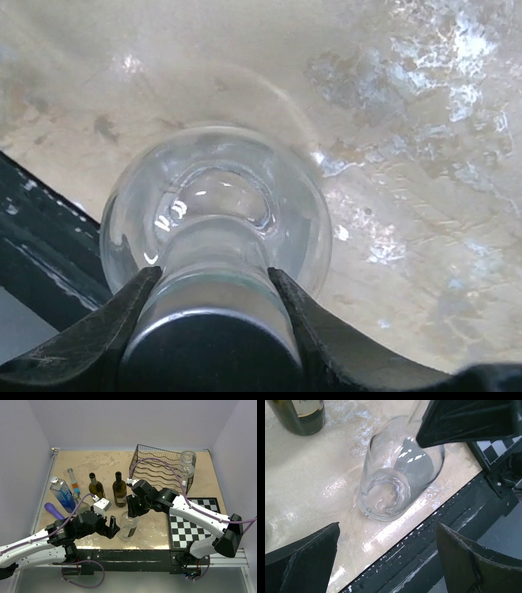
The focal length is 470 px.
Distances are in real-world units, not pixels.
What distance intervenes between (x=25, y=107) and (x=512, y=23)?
0.325 m

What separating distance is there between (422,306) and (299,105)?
15.5 centimetres

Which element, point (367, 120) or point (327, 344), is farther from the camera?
point (367, 120)

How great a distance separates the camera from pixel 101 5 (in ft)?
1.017

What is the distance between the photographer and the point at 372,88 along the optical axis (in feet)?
0.936

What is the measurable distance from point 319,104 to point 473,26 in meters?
0.091

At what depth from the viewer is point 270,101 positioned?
0.987 feet

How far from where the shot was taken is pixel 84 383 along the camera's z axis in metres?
0.055

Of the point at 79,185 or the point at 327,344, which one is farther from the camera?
the point at 79,185

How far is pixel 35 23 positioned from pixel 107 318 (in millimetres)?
302

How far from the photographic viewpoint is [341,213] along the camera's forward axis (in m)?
0.310

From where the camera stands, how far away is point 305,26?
285mm

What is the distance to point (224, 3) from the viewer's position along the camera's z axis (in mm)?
292

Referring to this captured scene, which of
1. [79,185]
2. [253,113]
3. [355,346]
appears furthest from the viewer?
[79,185]

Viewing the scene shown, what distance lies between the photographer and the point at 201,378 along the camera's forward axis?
0.061 metres

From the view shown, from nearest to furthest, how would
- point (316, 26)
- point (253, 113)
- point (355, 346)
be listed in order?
point (355, 346) < point (316, 26) < point (253, 113)

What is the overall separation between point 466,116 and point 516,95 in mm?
27

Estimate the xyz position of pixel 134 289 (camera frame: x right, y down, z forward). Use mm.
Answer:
(-32, 24, 115)

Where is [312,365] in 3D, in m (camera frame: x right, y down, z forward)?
(0.010, 0.031, 0.085)

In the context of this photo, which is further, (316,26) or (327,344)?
(316,26)

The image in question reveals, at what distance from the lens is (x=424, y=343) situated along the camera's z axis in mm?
320

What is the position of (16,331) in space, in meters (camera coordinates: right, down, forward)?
(-0.225, 0.124, 0.400)

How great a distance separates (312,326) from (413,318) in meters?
0.246
